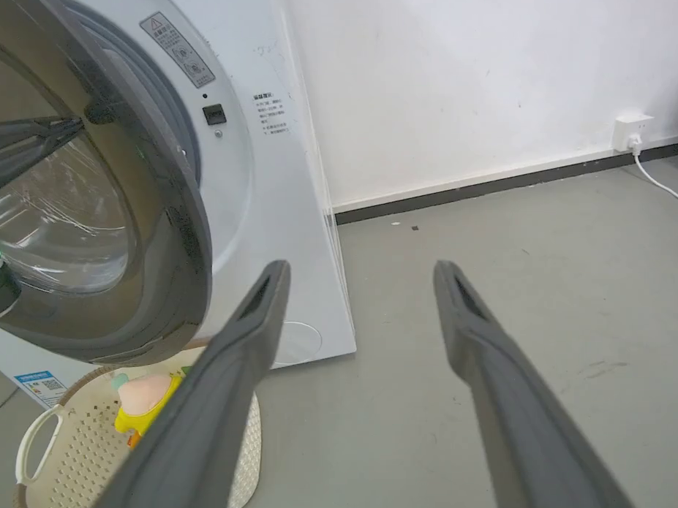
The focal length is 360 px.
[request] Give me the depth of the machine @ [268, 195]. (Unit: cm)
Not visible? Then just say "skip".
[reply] 47.9
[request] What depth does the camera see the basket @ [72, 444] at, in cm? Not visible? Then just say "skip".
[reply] 54.6
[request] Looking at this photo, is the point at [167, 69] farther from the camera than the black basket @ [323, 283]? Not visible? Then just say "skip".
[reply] skip
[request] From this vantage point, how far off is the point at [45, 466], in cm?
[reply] 49.1
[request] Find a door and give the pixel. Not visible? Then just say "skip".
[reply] [167, 232]
